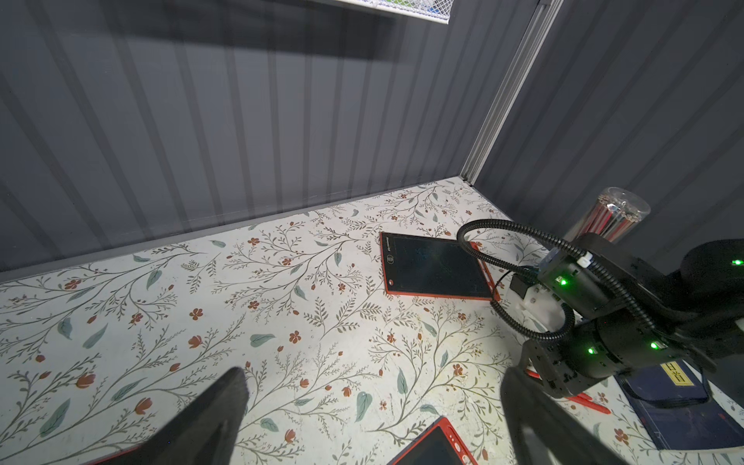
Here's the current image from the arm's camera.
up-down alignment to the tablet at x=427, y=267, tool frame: down 20.2 cm
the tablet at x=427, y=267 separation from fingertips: 43.1 cm
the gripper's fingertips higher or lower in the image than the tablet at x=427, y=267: lower
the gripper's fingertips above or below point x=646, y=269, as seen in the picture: below
